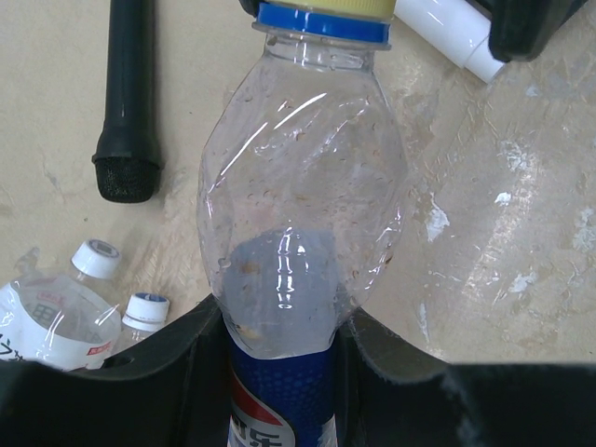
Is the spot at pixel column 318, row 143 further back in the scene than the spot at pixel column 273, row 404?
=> nope
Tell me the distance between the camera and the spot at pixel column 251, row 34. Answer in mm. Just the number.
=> 299
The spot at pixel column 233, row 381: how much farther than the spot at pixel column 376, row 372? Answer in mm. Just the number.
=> 46
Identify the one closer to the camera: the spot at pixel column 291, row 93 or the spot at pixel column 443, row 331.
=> spot at pixel column 291, row 93
